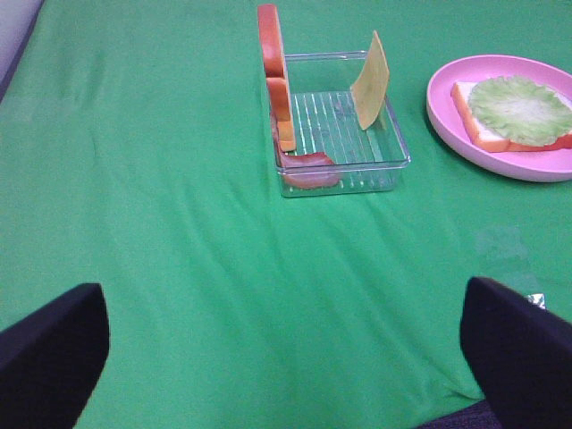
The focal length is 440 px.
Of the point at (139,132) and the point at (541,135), the point at (139,132) is lower.
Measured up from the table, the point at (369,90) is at 33 mm.
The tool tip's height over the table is 243 mm.
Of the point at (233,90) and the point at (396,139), the point at (233,90) is lower.
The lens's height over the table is 357 mm.
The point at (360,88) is 22 mm above the table.
